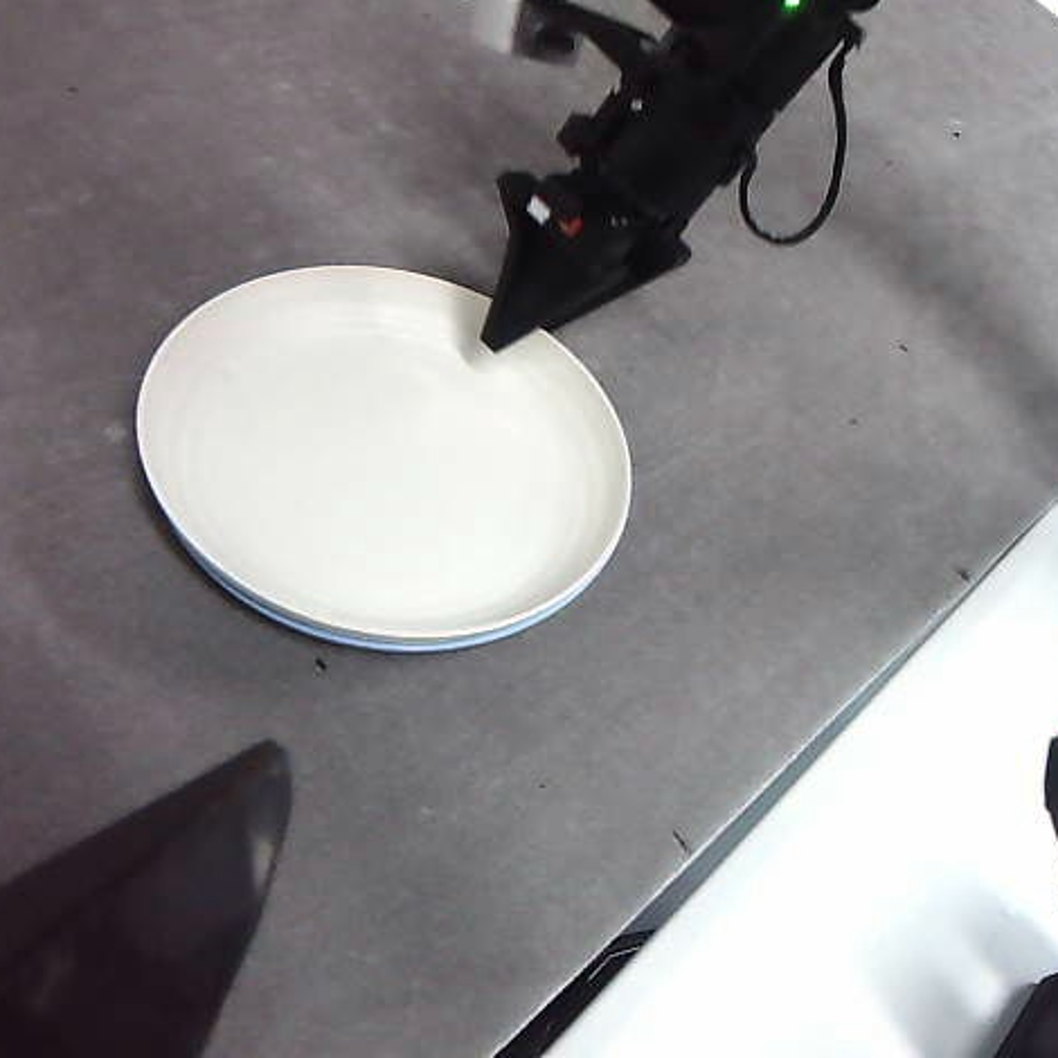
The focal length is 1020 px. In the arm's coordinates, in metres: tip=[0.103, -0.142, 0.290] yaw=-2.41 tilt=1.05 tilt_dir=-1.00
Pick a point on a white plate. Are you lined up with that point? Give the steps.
White plate: pixel (388, 482)
Going straight down, the gripper lands: below the image
Gap right in the image ≈ -0.062 m
Gap up in the image ≈ 0.244 m
Image right, in the arm's axes = (cos(yaw), sin(yaw)) = (cos(-2.41), sin(-2.41)) = (-0.744, -0.668)
Image up, in the arm's axes = (-sin(yaw), cos(yaw)) = (0.668, -0.744)
Move = gap right × image right + gap up × image up = -0.062 × (-0.744, -0.668) + 0.244 × (0.668, -0.744) = (0.209, -0.140) m
New position = tip + move = (0.103, -0.142) + (0.209, -0.140) = (0.312, -0.282) m
Length of the move = √(0.209² + (-0.140)²) = 0.252 m
Lined up (within 0.02 m)? 0.252 ≥ 0.02, so no
